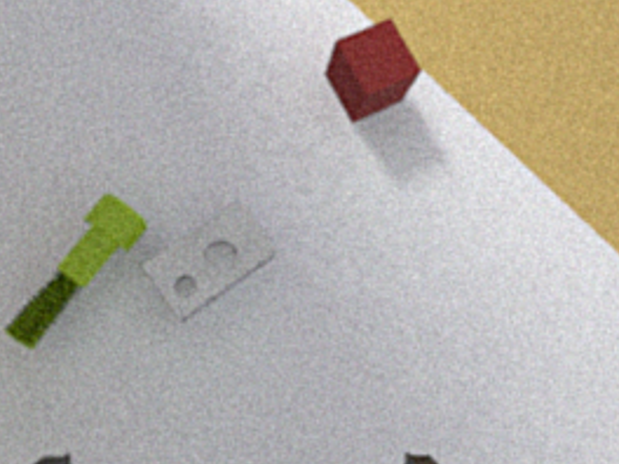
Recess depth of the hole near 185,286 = 0.3 in
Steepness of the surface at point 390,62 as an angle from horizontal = 0°
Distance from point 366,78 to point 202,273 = 5.9 in
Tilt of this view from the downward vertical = 17°
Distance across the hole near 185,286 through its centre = 0.5 in
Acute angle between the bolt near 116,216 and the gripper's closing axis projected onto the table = 55°
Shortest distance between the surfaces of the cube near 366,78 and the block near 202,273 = 3.7 in
